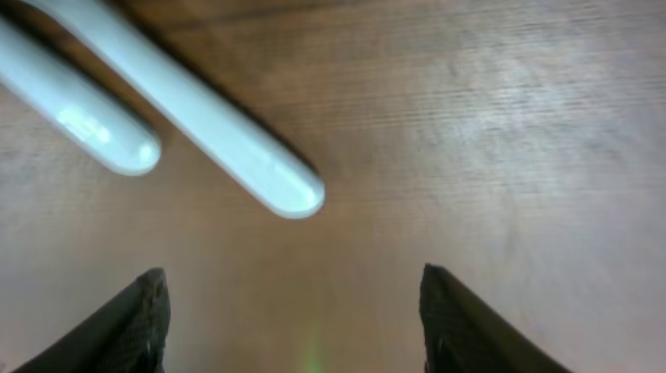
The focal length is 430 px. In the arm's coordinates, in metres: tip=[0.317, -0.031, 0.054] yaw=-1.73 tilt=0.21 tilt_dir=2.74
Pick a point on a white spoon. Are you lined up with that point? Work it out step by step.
White spoon: at (65, 97)
Spot straight below the gripper: (293, 129)
Error right in the image ≈ -0.075 m
Error up in the image ≈ 0.011 m
Image right, in the arm's axes = (cos(yaw), sin(yaw)) = (cos(-1.73), sin(-1.73)) = (-0.159, -0.987)
Image up, in the arm's axes = (-sin(yaw), cos(yaw)) = (0.987, -0.159)
Move = error right × image right + error up × image up = -0.075 × (-0.159, -0.987) + 0.011 × (0.987, -0.159) = (0.023, 0.072) m
Target = tip + move = (0.317, -0.031) + (0.023, 0.072) = (0.340, 0.041) m
Distance to move = √(0.023² + 0.072²) = 0.076 m
Lined up (within 0.02 m)? 0.076 ≥ 0.02, so no
